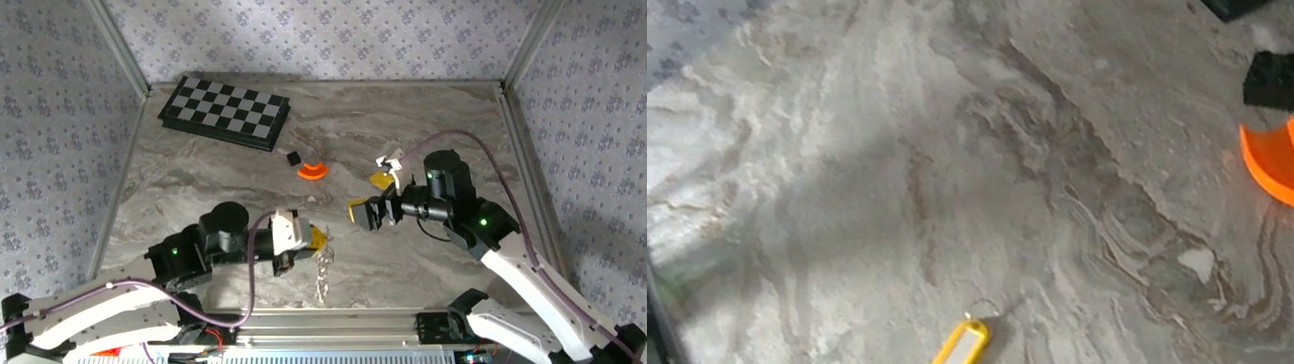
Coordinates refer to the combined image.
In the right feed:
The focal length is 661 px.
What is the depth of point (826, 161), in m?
0.525
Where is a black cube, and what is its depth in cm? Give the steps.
Location: (1274, 78)
Opposite edges: (1268, 107), (1278, 52)
Size in the image = sqrt((1278 - 1268)^2 + (107 - 52)^2) = 56 px
True size ≈ 3.5 cm
Distance = focal length * true size / size in the image = 661 * 3.5 / 56 = 41.3 cm
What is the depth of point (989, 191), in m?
0.454
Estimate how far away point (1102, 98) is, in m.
0.469
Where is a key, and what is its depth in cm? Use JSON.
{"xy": [959, 356], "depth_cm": 38.4}
